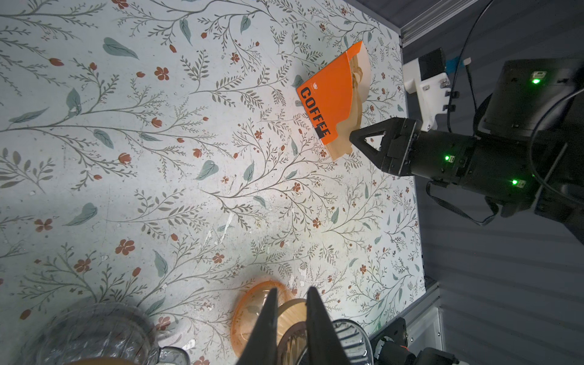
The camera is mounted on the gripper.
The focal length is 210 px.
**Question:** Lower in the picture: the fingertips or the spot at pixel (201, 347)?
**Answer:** The spot at pixel (201, 347) is lower in the picture.

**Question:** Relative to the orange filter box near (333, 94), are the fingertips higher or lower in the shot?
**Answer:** The fingertips are lower in the shot.

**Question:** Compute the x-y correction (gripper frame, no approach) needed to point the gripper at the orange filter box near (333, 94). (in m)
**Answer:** Go 0.070 m right and 0.059 m up.

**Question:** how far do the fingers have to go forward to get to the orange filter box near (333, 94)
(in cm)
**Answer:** Something like 28.9 cm.

